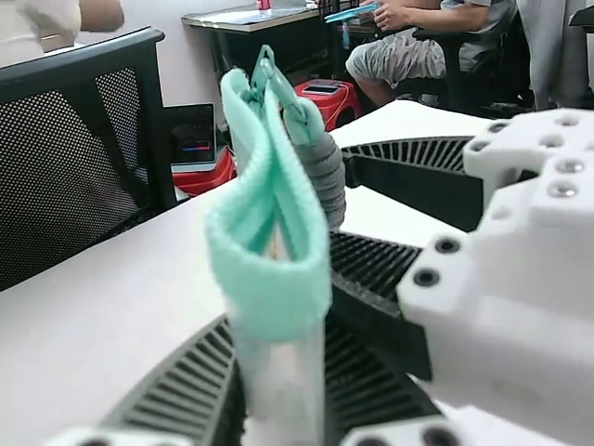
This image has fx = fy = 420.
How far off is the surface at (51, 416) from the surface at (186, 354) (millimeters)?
approx. 250 mm

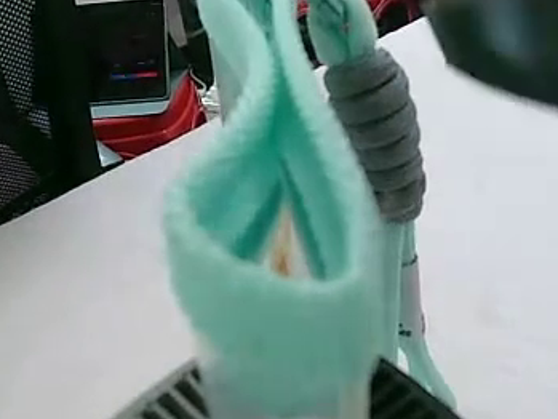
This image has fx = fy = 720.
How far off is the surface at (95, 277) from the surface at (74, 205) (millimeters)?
approx. 74 mm

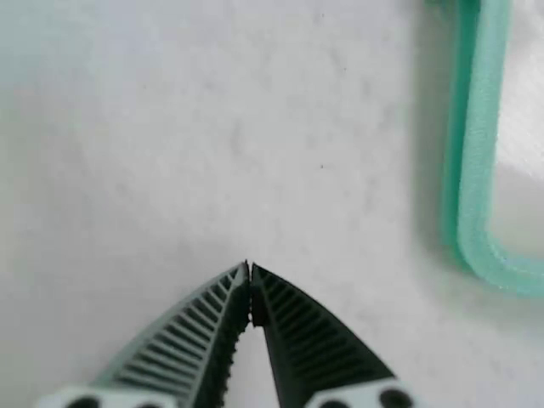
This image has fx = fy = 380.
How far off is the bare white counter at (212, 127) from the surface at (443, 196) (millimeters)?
approx. 119 mm

